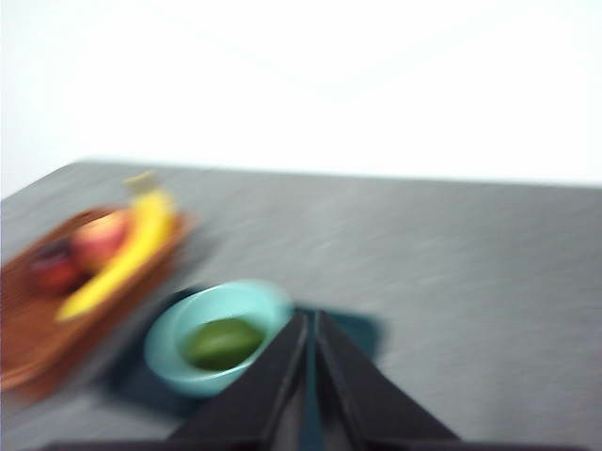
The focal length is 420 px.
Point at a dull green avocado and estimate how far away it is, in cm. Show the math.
Pixel: (223, 343)
Edges: (192, 365), (250, 324)
Size in pixels = √((250 − 192)² + (365 − 324)²) = 71 px
True size ≈ 6.5 cm
Distance = focal length × true size / size in pixels = 420 × 6.5 / 71 = 38.5 cm
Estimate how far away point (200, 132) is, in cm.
85.3
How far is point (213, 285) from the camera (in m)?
0.556
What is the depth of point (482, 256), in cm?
54.9
